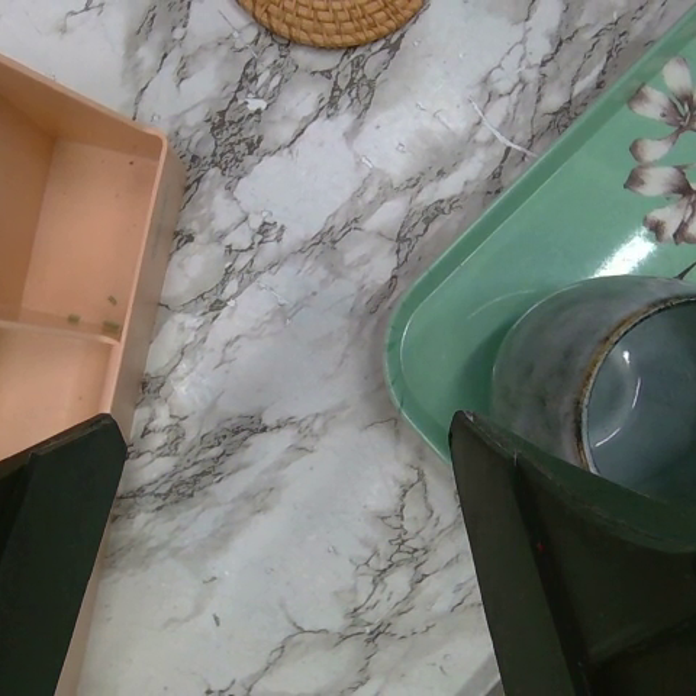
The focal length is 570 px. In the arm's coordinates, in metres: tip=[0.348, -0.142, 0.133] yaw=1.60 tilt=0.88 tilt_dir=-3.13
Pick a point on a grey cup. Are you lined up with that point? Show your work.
Grey cup: pixel (634, 376)
Going straight down, the gripper lands at: (291, 397)
Error right in the picture ≈ 0.155 m
Error up in the picture ≈ 0.008 m
Picture right, in the arm's axes = (cos(yaw), sin(yaw)) = (cos(1.60), sin(1.60)) = (-0.029, 1.000)
Picture up, in the arm's axes = (-sin(yaw), cos(yaw)) = (-1.000, -0.029)
Move = error right × picture right + error up × picture up = 0.155 × (-0.029, 1.000) + 0.008 × (-1.000, -0.029) = (-0.012, 0.155) m
Goal = tip + move = (0.348, -0.142) + (-0.012, 0.155) = (0.336, 0.013) m
Length of the move = √((-0.012)² + 0.155²) = 0.155 m
Lined up (within 0.02 m)? 0.155 ≥ 0.02, so no
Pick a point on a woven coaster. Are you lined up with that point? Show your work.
Woven coaster: pixel (315, 22)
Going straight down, the gripper lands at: (291, 397)
Error right in the picture ≈ 0.012 m
Error up in the picture ≈ 0.169 m
Picture right, in the arm's axes = (cos(yaw), sin(yaw)) = (cos(1.60), sin(1.60)) = (-0.029, 1.000)
Picture up, in the arm's axes = (-sin(yaw), cos(yaw)) = (-1.000, -0.029)
Move = error right × picture right + error up × picture up = 0.012 × (-0.029, 1.000) + 0.169 × (-1.000, -0.029) = (-0.169, 0.007) m
Goal = tip + move = (0.348, -0.142) + (-0.169, 0.007) = (0.179, -0.135) m
Length of the move = √((-0.169)² + 0.007²) = 0.169 m
Lined up (within 0.02 m)? 0.169 ≥ 0.02, so no
